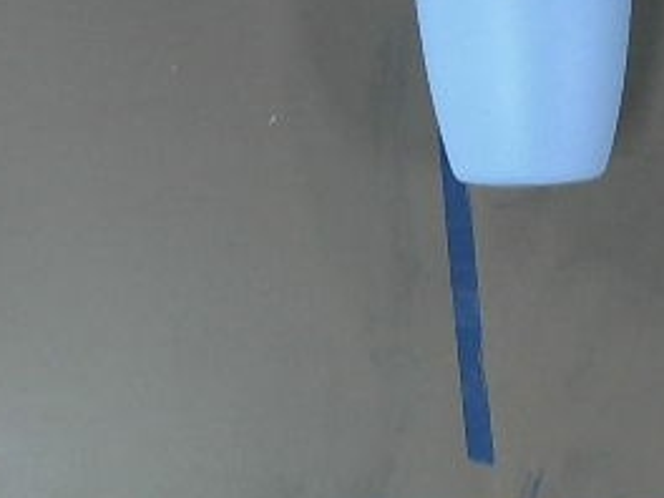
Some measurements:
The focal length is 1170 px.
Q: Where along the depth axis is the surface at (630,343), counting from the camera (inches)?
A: I'd estimate 17.0 in.
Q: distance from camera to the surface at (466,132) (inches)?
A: Somewhere near 15.0 in.
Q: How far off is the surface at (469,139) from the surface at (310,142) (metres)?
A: It's about 0.076 m.
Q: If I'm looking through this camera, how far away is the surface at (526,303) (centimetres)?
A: 43.3 cm.
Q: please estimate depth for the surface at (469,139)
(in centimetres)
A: Maybe 38.0 cm.
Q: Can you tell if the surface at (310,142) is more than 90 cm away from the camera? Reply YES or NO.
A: NO
